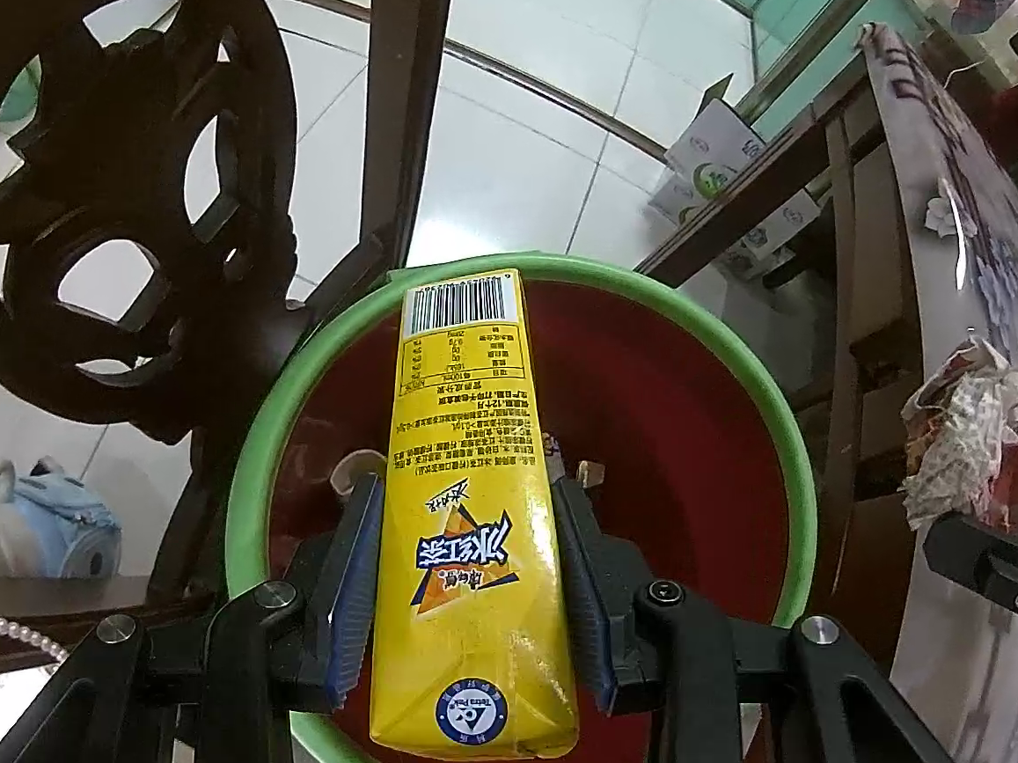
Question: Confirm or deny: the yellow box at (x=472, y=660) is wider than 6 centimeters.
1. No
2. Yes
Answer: 1

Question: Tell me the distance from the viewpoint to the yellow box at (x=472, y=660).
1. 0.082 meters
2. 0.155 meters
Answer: 1

